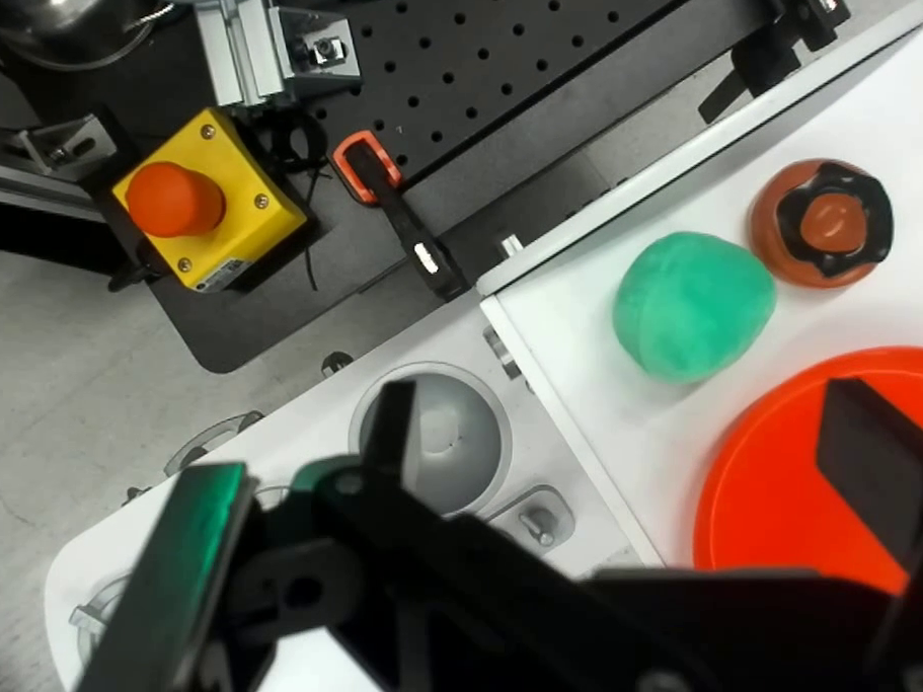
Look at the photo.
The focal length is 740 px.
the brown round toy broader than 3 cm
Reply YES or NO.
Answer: YES
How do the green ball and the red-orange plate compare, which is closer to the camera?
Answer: the green ball
